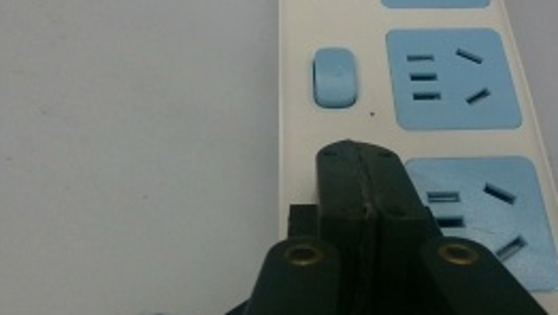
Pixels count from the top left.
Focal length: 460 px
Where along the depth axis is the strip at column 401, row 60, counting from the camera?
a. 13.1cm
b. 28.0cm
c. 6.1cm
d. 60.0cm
a
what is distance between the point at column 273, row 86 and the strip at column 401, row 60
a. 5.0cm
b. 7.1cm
a
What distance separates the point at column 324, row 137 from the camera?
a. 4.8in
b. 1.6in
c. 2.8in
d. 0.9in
a
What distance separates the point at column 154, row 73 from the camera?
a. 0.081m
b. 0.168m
b
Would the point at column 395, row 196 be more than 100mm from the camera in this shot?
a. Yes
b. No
b
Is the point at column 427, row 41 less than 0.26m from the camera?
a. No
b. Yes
b
